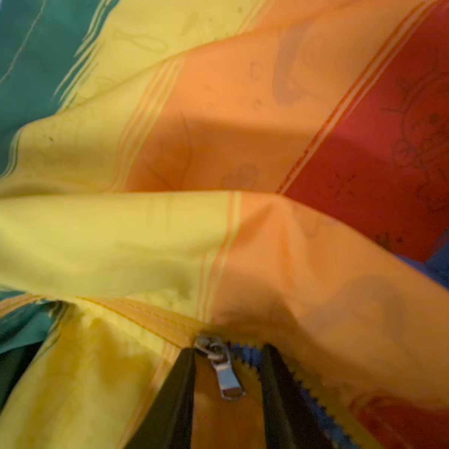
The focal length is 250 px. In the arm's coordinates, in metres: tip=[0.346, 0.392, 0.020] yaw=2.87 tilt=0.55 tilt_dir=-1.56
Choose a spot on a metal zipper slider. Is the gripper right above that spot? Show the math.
Metal zipper slider: at (210, 345)
Going straight down, the gripper lands at: (224, 361)
Gap right in the image ≈ -0.005 m
Gap up in the image ≈ 0.007 m
Image right, in the arm's axes = (cos(yaw), sin(yaw)) = (cos(2.87), sin(2.87)) = (-0.963, 0.268)
Image up, in the arm's axes = (-sin(yaw), cos(yaw)) = (-0.268, -0.963)
Move = gap right × image right + gap up × image up = -0.005 × (-0.963, 0.268) + 0.007 × (-0.268, -0.963) = (0.003, -0.008) m
Goal = tip + move = (0.346, 0.392) + (0.003, -0.008) = (0.349, 0.384) m
Length of the move = √(0.003² + (-0.008)²) = 0.009 m
Lined up (within 0.02 m)? 0.009 < 0.02, so yes
